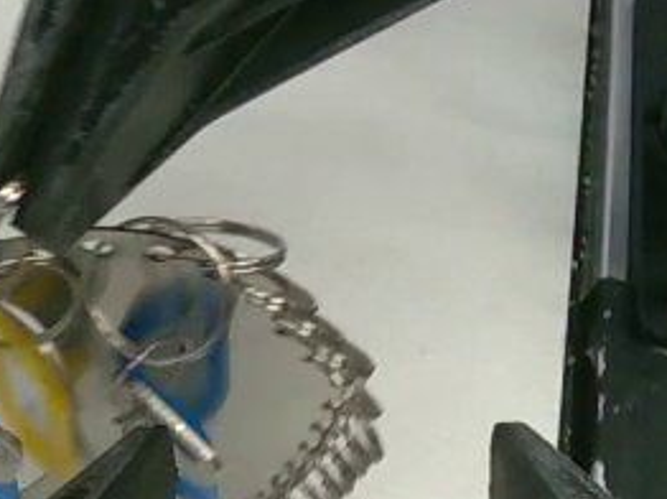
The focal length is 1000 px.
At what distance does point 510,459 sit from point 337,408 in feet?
0.111

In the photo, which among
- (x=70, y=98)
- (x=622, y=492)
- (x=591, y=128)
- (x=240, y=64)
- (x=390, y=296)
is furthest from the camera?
(x=591, y=128)

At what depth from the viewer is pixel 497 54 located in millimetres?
437

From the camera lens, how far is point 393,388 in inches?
13.34

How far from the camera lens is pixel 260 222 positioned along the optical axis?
36.7 cm

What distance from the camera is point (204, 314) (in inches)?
5.87

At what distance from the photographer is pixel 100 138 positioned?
11.8cm

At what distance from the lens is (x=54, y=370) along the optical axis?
0.150 m

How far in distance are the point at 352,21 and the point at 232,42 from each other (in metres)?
0.020

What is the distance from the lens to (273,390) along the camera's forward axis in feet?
0.500

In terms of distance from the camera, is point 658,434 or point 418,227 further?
point 418,227

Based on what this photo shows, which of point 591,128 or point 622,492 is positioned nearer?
point 622,492

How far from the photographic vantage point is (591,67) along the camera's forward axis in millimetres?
449

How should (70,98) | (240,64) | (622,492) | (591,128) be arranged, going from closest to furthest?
(70,98), (240,64), (622,492), (591,128)

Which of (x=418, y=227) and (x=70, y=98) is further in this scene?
(x=418, y=227)

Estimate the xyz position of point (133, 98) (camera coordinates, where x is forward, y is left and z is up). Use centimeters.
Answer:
(11.5, 2.3, 1.7)

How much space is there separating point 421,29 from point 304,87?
0.066 meters

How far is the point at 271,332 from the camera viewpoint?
0.493ft

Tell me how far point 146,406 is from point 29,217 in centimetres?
3.8

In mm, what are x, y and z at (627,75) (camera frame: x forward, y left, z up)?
(436, -128, 75)

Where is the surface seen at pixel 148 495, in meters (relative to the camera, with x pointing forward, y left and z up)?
(0.126, 0.024, -0.031)
